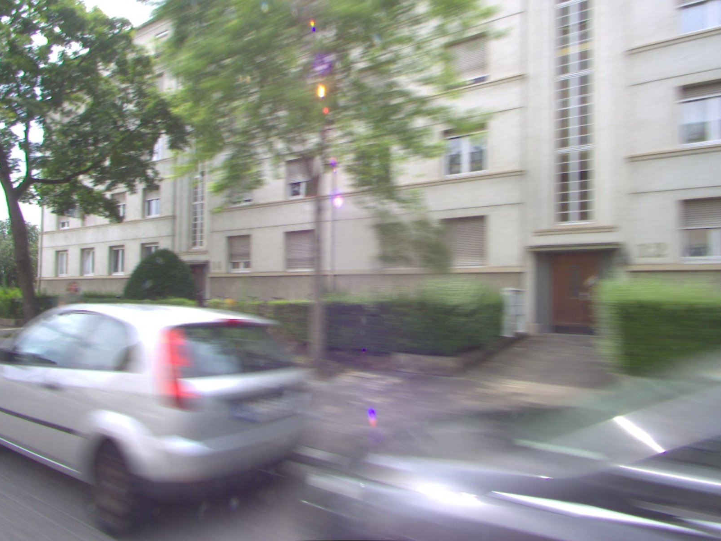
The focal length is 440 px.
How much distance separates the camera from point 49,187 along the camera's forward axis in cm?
1876

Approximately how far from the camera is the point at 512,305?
12.0 metres

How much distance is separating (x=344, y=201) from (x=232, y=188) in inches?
340

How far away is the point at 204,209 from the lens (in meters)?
22.7

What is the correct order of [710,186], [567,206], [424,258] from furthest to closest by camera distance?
[424,258]
[567,206]
[710,186]

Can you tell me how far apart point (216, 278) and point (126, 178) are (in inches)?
242

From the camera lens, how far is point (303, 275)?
1861cm

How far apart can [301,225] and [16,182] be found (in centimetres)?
1153

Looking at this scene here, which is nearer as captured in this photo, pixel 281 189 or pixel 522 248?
pixel 522 248

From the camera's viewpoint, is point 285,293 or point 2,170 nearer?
point 2,170

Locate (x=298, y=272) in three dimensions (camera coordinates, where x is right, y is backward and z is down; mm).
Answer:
(-2631, -18695, 102)

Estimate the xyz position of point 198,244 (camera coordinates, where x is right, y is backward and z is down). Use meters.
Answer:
(-8.48, -22.88, -1.32)

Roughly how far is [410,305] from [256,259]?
1307cm

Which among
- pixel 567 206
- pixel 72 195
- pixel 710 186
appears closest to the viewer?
pixel 710 186

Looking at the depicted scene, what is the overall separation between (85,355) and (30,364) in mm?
841

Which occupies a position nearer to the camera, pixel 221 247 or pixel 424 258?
pixel 424 258

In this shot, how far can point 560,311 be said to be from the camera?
14153 millimetres

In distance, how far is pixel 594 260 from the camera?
45.2 ft

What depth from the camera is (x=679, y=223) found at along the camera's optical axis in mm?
12259

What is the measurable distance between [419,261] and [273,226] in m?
7.16

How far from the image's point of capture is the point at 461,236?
1548cm

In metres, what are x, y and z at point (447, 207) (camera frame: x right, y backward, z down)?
(3.02, -15.61, -2.11)

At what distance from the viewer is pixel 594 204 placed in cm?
1371
